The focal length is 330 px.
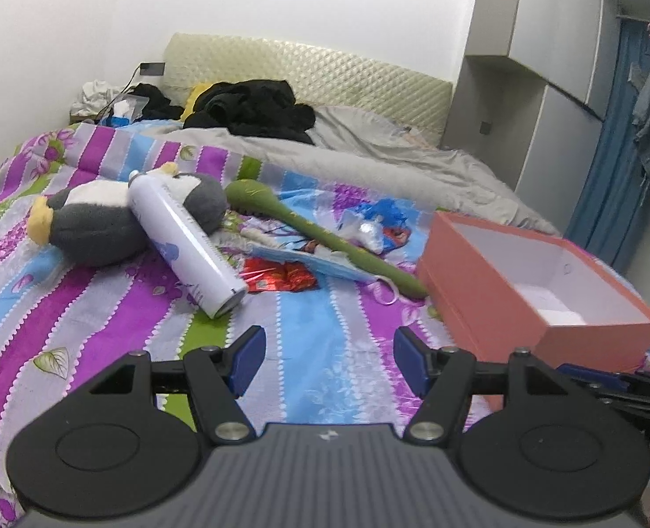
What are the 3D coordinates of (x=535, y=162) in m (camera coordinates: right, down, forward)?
(1.411, -0.676, 1.814)

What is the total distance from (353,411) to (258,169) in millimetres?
603

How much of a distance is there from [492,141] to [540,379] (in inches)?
101.16

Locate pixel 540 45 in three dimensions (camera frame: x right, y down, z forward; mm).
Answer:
(1337, -1353, 1379)

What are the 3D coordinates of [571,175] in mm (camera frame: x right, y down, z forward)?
(1851, -654, 1905)

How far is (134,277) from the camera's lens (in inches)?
16.24

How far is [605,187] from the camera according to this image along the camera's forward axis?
180.1 centimetres

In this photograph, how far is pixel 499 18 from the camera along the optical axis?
1419 mm

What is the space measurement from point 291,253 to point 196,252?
0.157 m

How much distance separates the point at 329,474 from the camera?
4.8 centimetres

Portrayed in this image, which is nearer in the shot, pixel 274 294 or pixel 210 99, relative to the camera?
pixel 274 294

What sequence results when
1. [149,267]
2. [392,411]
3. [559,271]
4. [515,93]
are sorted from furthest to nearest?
[515,93] → [559,271] → [149,267] → [392,411]

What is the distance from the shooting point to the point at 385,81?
1.886 meters

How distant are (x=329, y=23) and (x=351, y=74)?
1.320 ft

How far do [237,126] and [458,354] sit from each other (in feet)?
3.654

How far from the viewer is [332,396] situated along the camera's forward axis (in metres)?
0.308

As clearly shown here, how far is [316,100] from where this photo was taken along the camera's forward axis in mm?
1913

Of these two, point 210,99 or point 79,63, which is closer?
point 210,99

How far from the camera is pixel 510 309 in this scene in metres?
0.323

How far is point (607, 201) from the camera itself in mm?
1799

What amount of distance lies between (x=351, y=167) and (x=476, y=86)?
6.114ft

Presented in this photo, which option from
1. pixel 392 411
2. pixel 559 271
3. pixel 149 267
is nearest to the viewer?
pixel 392 411

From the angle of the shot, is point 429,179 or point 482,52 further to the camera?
point 482,52
